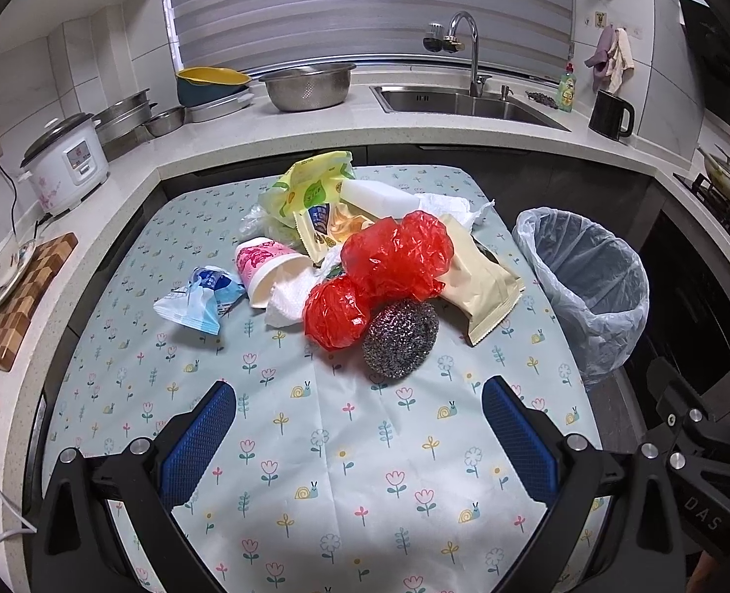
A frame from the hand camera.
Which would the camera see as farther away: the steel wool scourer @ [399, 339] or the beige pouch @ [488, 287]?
The beige pouch.
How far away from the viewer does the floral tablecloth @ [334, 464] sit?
About 8.8 inches.
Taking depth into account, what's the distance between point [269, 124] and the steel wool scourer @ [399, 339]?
About 25.7 inches.
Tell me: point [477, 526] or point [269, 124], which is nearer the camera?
Point [477, 526].
